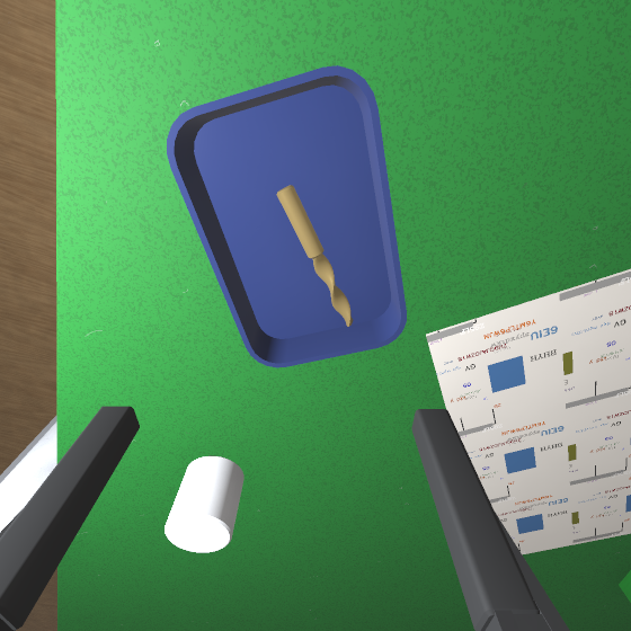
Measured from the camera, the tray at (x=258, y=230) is 7.3 inches away.
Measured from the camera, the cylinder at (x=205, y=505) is 9.3 inches away.
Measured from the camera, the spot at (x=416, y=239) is 7.5 inches away.
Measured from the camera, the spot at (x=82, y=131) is 6.5 inches away.
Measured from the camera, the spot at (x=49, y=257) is 43.0 inches away.
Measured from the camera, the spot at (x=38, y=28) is 32.3 inches away.
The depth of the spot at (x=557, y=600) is 15.3 inches.
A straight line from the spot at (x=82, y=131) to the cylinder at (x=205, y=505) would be 9.4 inches long.
